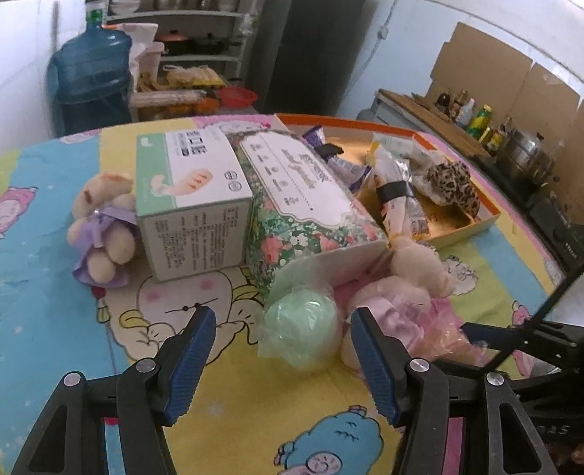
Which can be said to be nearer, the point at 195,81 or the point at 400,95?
the point at 195,81

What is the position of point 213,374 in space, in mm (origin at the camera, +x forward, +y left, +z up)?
(140, 46, -81)

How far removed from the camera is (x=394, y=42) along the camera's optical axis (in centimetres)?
151.5

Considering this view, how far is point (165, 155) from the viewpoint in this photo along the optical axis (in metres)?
0.157

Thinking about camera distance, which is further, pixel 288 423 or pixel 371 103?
pixel 371 103

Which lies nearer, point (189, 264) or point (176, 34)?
point (189, 264)

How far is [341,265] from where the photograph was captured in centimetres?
17.1

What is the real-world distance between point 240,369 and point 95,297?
111 mm

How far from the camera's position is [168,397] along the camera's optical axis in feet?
0.206

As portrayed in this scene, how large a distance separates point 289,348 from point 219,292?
0.228 ft

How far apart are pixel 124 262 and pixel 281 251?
0.327ft

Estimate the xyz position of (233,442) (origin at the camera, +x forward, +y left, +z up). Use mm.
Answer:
(116, 32, -114)

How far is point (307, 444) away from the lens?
0.125m

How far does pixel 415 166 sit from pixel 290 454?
1.174 feet

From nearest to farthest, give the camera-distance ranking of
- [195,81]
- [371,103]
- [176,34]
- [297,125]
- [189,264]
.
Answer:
[189,264] → [297,125] → [195,81] → [176,34] → [371,103]

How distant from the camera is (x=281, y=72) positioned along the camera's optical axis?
169.0 cm

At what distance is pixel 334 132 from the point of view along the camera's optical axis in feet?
1.248

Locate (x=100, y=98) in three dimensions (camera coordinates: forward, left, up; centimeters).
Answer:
(61.0, 60.0, 44.3)

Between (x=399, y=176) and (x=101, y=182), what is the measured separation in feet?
0.890

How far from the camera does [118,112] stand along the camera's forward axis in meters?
0.699

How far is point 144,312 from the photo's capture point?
15.2 centimetres

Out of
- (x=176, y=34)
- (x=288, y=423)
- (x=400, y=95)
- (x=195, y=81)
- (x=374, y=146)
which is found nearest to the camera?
(x=288, y=423)

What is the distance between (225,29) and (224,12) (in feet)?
1.156
